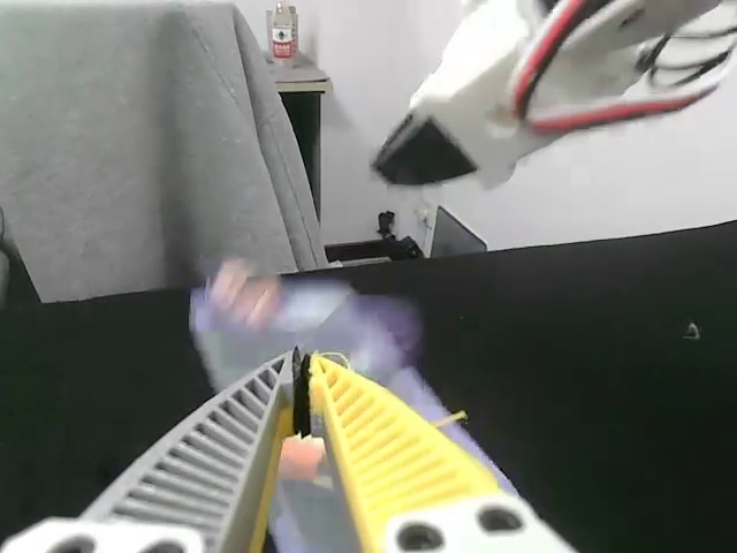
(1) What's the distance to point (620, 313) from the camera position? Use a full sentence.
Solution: Point (620, 313) is at a depth of 49.6 cm.
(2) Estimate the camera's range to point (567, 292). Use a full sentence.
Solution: In camera coordinates, point (567, 292) has a depth of 52.4 cm.
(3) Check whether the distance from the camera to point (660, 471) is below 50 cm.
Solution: yes
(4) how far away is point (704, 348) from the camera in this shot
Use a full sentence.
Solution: From where the picture was taken, point (704, 348) is about 45.5 cm away.
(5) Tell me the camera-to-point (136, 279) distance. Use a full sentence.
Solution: In camera coordinates, point (136, 279) has a depth of 53.0 cm.
